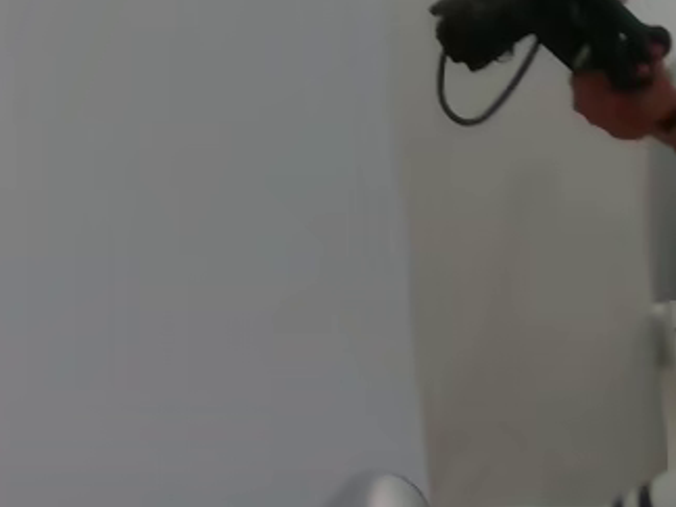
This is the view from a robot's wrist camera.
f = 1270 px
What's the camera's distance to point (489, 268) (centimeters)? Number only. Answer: 174.6
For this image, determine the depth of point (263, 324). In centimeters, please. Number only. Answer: 82.5
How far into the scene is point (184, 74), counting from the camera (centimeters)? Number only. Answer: 83.5
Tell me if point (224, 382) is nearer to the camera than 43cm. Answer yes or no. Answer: no
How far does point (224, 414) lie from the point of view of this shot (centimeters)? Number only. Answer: 82.0
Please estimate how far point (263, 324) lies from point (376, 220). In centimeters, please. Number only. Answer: 10.0
